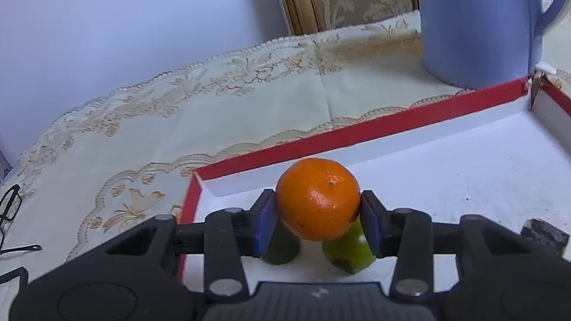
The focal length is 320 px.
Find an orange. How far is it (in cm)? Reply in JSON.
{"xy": [318, 192], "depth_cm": 12.9}
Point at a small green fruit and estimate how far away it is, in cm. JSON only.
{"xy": [348, 252], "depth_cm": 15.8}
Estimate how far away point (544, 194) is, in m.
0.181
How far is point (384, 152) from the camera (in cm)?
25.5
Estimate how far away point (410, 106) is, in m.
0.315
